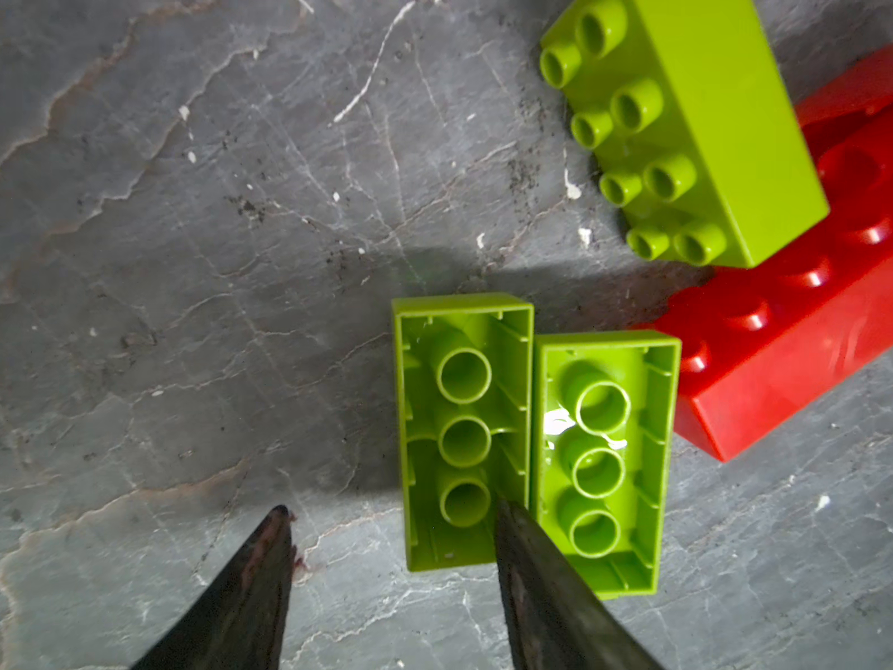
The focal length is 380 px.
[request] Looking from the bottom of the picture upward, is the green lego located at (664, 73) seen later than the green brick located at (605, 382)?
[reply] Yes.
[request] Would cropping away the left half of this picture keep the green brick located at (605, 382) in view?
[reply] Yes.
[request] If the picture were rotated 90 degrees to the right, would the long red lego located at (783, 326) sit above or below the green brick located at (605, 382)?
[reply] Below.
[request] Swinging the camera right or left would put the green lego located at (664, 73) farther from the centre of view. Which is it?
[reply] Left.
